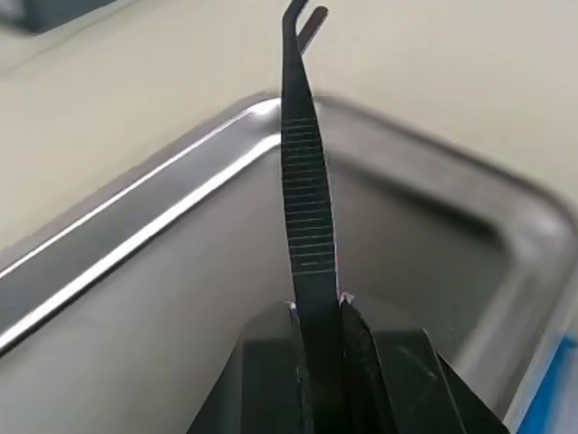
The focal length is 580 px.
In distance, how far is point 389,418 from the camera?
0.206 ft

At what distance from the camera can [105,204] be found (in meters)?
0.283

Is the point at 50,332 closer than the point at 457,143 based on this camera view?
Yes

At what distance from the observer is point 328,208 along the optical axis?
0.325ft

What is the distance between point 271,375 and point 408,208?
26.9 cm

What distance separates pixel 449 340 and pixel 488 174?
0.103 meters

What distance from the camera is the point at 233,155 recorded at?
339 millimetres

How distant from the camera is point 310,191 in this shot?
10.1 cm

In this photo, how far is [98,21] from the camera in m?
0.499

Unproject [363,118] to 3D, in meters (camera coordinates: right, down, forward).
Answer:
(0.044, -0.058, 0.348)

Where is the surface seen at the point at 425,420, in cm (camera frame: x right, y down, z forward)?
(1.5, 2.2, 6.2)

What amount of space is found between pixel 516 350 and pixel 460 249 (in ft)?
0.227

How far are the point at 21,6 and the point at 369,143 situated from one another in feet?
1.002

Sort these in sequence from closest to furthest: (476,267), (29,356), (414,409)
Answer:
(414,409) < (29,356) < (476,267)

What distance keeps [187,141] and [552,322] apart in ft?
0.684

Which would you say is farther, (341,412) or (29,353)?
(29,353)

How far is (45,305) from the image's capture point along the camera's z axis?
249 millimetres

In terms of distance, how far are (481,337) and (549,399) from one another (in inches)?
1.54

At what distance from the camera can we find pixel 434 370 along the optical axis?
0.069 m

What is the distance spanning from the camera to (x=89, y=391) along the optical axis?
0.746ft

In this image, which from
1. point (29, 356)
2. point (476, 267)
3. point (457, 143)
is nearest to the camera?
point (29, 356)

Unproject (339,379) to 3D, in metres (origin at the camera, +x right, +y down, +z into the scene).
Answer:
(0.008, 0.024, 0.083)

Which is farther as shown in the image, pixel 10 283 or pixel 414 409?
pixel 10 283
